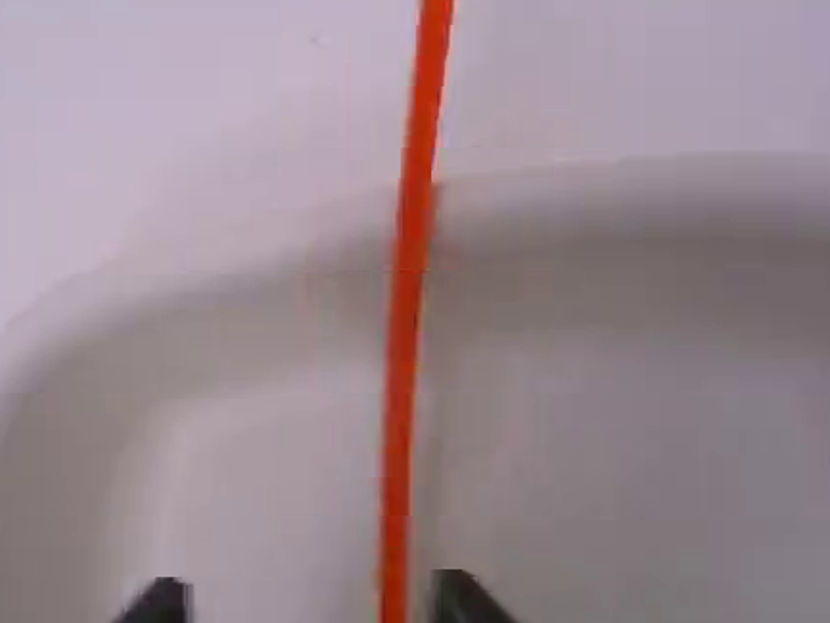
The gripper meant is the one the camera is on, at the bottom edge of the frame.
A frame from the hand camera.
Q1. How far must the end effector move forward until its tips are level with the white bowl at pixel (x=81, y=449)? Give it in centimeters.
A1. 6.7

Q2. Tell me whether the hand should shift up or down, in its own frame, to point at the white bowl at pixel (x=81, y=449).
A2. down

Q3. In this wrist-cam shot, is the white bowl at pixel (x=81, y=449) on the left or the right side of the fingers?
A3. left

